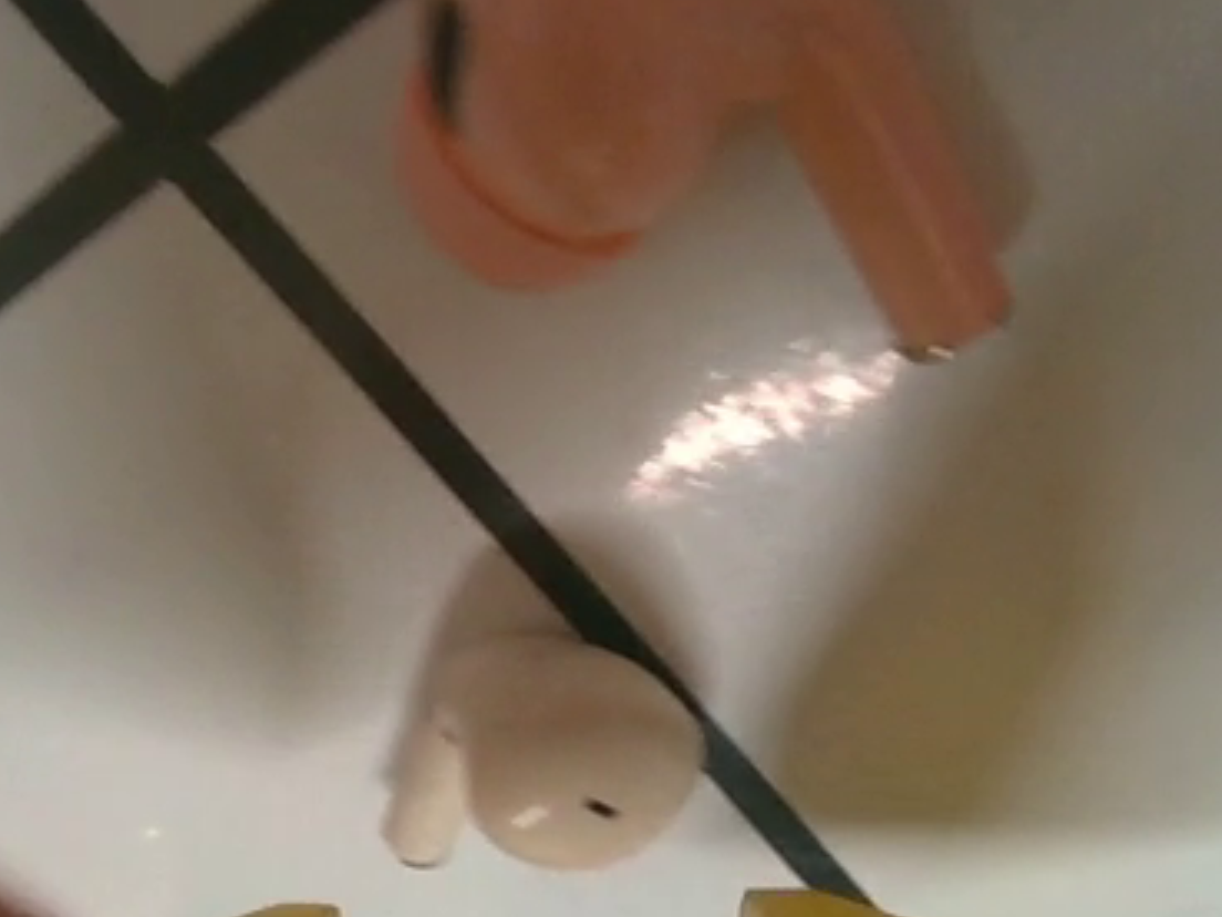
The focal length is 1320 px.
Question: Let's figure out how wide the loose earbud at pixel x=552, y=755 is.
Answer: 1.5cm

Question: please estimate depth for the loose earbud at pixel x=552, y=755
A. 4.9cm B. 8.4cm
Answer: B. 8.4cm

